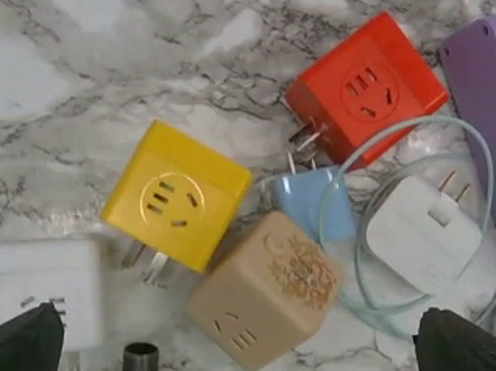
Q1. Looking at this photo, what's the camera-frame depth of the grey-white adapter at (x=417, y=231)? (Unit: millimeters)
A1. The grey-white adapter at (x=417, y=231) sits about 366 mm away.

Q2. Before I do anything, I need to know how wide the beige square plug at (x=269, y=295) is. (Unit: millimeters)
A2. Somewhere near 75 mm.

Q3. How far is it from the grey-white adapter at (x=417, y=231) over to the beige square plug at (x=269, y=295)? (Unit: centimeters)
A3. 11.7 cm or so.

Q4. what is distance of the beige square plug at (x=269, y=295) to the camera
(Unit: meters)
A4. 0.297 m, roughly.

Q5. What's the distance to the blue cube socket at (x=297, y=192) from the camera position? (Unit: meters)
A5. The blue cube socket at (x=297, y=192) sits about 0.346 m away.

